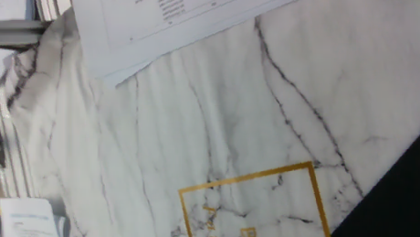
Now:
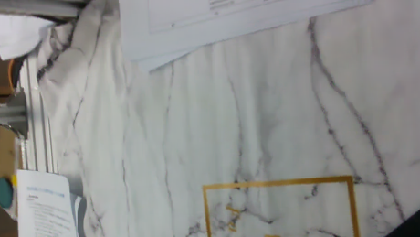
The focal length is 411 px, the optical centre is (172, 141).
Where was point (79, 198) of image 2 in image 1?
[63, 218]
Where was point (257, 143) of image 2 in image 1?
[222, 141]
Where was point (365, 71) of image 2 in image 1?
[310, 62]
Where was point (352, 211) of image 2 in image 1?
[317, 195]
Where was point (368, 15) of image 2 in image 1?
[306, 9]
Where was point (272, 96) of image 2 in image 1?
[231, 95]
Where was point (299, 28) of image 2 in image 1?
[247, 28]
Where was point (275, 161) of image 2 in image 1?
[241, 157]
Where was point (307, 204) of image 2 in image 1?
[275, 194]
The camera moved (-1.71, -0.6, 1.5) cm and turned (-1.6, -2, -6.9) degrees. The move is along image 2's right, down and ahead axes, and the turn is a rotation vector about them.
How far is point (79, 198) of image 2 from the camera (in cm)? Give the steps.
In image 1: (63, 218)
Lens distortion: small
Without the rotation = (63, 218) rotated by (1.6, 2, 6.9) degrees = (71, 193)
Shift in x = 71 − 79 = -8 px, too small to triangulate
Estimated depth ≈ 66.6 cm
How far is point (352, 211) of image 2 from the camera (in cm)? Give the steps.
In image 1: (317, 195)
Lens distortion: small
Without the rotation = (317, 195) rotated by (1.6, 2, 6.9) degrees = (326, 202)
Shift in x = 326 − 352 = -26 px
Pixels from centre = 326 − 172 = 154 px
Depth = (focal length × move right − pixels from centre × move ahead) / shift = (411 × (-1.71) − 154 × 1.5) / (-26) = (-702.81 − 231) / (-26) = -933.81 / (-26) = 35.9 cm
